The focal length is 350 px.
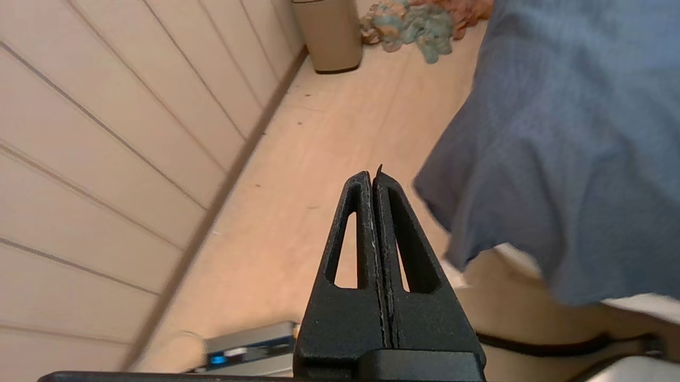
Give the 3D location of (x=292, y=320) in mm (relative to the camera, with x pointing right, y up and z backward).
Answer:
(-116, -303, -840)

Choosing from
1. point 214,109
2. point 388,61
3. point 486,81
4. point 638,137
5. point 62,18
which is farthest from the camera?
point 388,61

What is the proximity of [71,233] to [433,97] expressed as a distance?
3.156 feet

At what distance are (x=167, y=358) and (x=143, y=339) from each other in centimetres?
9.5

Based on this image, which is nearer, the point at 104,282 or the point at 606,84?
the point at 606,84

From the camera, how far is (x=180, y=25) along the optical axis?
76.8cm

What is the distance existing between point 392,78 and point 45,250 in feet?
3.227

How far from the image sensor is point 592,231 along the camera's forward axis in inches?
11.99

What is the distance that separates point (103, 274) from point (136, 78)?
1.418ft

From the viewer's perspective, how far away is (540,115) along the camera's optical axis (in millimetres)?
301

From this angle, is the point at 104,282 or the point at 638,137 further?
the point at 104,282

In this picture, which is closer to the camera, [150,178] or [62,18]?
[62,18]

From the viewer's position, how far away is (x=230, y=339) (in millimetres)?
795

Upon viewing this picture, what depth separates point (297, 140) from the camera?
1084mm

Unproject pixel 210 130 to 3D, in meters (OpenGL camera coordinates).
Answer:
(-0.355, 0.179, -0.941)

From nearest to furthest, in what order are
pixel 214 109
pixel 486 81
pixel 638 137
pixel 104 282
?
pixel 638 137
pixel 486 81
pixel 104 282
pixel 214 109

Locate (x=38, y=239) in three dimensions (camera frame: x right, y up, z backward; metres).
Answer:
(-0.547, -0.079, -0.619)

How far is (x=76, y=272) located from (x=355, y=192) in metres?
0.814

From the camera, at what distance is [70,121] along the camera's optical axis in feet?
2.016

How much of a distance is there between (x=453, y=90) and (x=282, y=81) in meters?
0.556

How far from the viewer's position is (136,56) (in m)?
0.698

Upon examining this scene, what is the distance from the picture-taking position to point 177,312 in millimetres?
922

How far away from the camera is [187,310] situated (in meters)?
0.918
